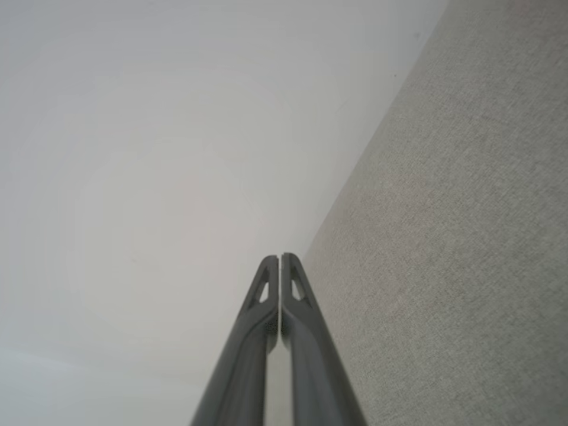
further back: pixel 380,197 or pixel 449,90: pixel 380,197
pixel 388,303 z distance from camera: 9 inches
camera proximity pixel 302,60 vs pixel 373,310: pixel 373,310
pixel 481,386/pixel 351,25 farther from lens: pixel 351,25
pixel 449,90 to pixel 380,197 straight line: 4 inches
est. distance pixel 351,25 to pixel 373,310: 18 inches
